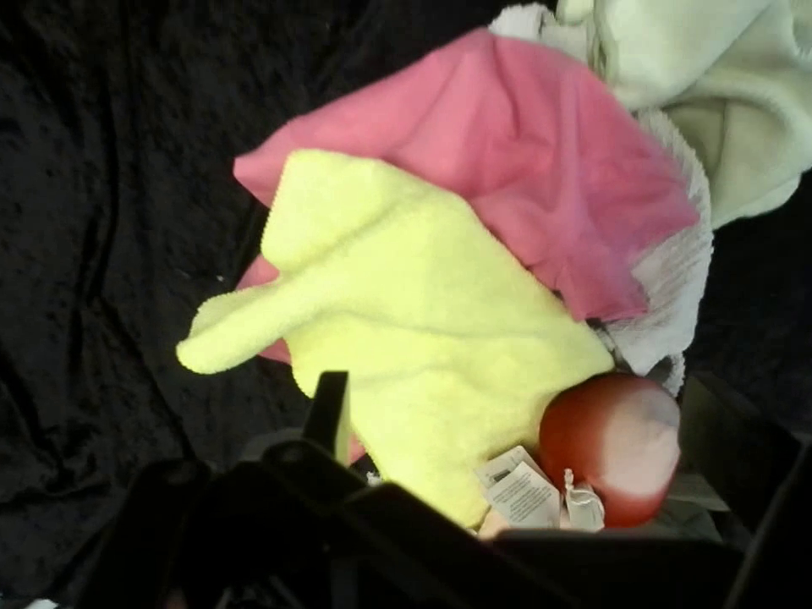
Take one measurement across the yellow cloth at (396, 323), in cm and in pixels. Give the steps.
Real size ≈ 16.9 cm
Opposite edges: (261, 246), (543, 408)
Size in the image = √((543 − 261)² + (408 − 246)²) = 325 px
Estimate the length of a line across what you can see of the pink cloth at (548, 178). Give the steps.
Real size ≈ 18.4 cm
Opposite edges: (336, 100), (683, 228)
Size in the image = √((683 − 336)² + (228 − 100)²) = 370 px
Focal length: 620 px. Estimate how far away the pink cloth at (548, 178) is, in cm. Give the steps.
Depth = focal length × real size ÷ size in the image = 620 × 18.4 ÷ 370 = 30.8 cm
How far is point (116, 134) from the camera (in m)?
0.432
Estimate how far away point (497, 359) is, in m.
0.306
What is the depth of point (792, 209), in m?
0.356
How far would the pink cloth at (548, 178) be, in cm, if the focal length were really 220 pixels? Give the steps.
Depth = focal length × real size ÷ size in the image = 220 × 18.4 ÷ 370 = 10.9 cm
